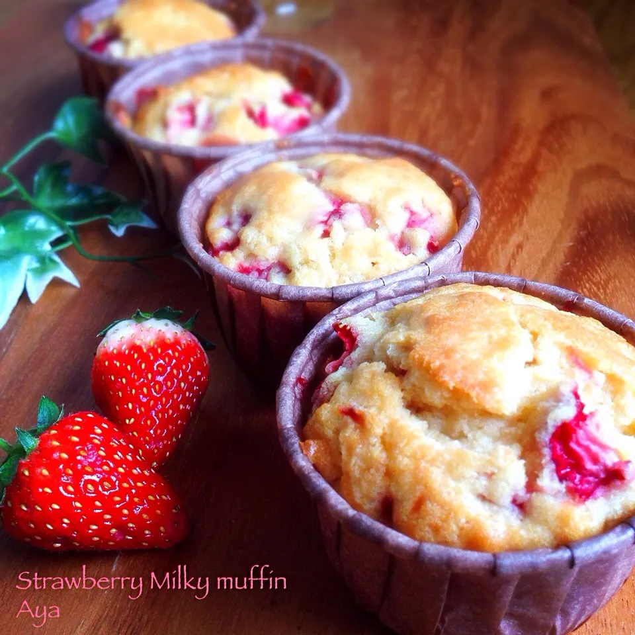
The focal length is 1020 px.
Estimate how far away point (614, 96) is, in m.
0.321
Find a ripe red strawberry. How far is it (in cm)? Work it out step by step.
Location: (150, 378)
Endpoints: (150, 313), (151, 464)
Span in pixels = sqrt((151 - 150)**2 + (464 - 313)**2) = 151 px
Actual span ~ 3.1 cm
Distance = focal length * actual span / span in pixels = 1020 * 3.1 / 151 = 20.9 cm
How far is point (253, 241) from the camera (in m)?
0.224
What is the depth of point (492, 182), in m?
0.289
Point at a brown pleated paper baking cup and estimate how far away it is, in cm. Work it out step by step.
Location: (290, 305)
Endpoints: (213, 305), (454, 165)
Span in pixels = sqrt((454 - 213)**2 + (305 - 165)**2) = 279 px
Actual span ~ 6.2 cm
Distance = focal length * actual span / span in pixels = 1020 * 6.2 / 279 = 22.7 cm
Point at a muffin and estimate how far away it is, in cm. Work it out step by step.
Location: (319, 234)
Endpoints: (208, 276), (467, 178)
Span in pixels = sqrt((467 - 208)**2 + (276 - 178)**2) = 277 px
Actual span ~ 6.2 cm
Distance = focal length * actual span / span in pixels = 1020 * 6.2 / 277 = 22.8 cm
